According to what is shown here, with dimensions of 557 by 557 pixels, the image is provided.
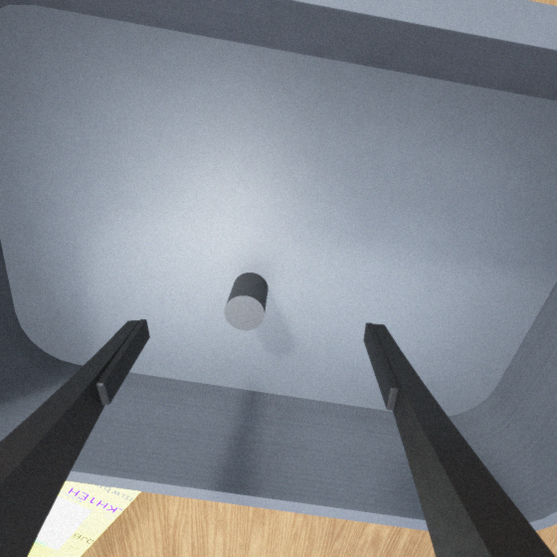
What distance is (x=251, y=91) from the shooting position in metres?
0.142

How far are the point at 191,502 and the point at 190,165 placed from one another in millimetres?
259

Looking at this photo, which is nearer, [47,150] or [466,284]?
[47,150]

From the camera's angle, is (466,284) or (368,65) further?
(466,284)

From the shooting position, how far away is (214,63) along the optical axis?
5.46 inches

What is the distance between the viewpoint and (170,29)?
133 millimetres

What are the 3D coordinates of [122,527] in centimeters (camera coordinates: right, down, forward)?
(-13.3, 21.3, 28.8)

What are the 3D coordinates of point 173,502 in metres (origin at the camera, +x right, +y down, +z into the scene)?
(-0.084, 0.180, 0.270)

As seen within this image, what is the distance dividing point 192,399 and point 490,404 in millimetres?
180

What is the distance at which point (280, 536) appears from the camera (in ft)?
0.933

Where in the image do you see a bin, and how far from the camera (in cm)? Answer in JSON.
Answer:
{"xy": [304, 196], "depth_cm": 16.0}

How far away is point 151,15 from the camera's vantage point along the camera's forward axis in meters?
0.115

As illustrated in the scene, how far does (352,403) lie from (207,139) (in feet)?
0.571

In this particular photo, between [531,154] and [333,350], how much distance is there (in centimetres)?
13.4

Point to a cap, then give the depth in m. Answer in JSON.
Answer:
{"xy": [247, 301], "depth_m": 0.155}

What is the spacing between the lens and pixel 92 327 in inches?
7.76

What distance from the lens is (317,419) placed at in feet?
0.658

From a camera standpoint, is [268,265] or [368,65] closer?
[368,65]

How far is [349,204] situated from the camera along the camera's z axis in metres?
0.161
